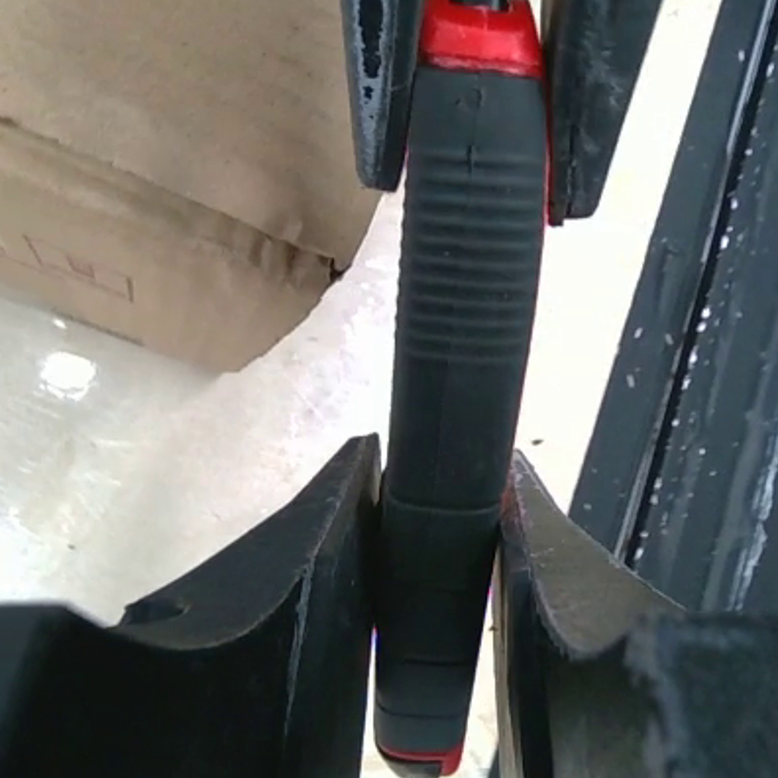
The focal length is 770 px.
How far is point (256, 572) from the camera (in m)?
0.084
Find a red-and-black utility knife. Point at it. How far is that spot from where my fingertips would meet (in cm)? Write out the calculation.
Where the fingertips would meet: pixel (437, 461), depth ~ 14.8 cm
Red-and-black utility knife: pixel (474, 224), depth ~ 8.8 cm
Ahead = object depth - fingertip depth = 8.8 - 14.8 = -6.0 cm
Right of the fingertips ~ 0.8 cm
Down from the fingertips ~ -3.7 cm
Straight-line distance = sqrt(ahead**2 + right**2 + down**2) = sqrt((-6.0)**2 + 0.8**2 + (-3.7)**2) = 7.1 cm
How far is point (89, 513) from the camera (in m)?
0.282
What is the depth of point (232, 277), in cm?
14.2
